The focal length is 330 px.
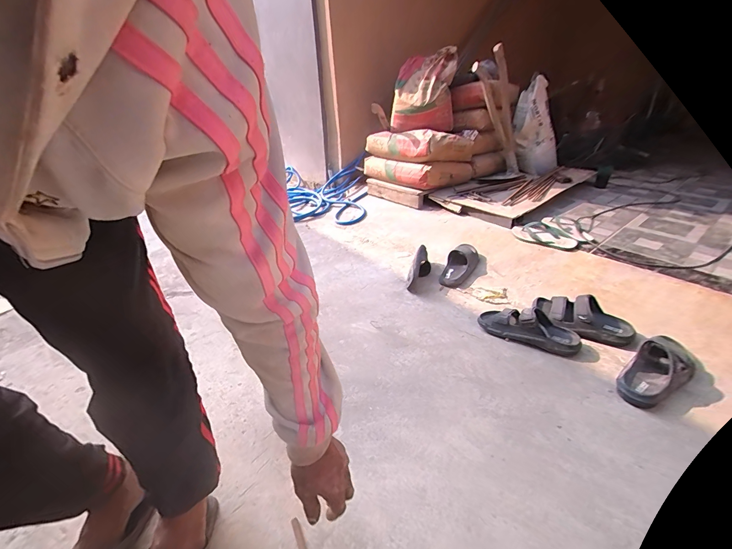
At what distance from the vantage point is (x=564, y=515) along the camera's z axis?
1.982 ft

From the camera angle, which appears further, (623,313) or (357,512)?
(623,313)

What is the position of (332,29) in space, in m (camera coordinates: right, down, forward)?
(-0.183, -1.333, 1.815)

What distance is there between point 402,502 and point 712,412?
2.402 feet

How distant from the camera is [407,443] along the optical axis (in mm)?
748

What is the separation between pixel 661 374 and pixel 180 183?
3.555 feet

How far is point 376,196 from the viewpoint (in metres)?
2.02

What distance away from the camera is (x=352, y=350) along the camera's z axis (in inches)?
39.40

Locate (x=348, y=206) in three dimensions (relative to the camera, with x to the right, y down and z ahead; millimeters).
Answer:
(-102, -407, 1979)

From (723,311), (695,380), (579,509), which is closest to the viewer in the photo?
(579,509)

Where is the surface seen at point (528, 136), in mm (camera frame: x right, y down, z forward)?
(841, -718, 1727)

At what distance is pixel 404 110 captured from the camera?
1737 millimetres

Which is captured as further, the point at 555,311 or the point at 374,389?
the point at 555,311

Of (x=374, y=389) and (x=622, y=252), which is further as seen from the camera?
(x=622, y=252)

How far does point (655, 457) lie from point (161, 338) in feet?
3.07

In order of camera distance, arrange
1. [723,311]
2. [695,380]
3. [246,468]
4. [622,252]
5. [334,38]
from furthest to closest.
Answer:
[334,38] > [622,252] > [723,311] > [695,380] > [246,468]

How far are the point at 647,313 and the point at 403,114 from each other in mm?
1402

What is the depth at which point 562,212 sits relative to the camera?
1.65 meters

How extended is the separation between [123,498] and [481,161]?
6.236 feet

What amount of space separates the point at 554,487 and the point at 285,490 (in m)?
0.53

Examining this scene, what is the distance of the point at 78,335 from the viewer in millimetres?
410

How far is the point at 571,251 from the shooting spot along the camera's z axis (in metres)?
1.31

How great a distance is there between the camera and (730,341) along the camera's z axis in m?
0.88
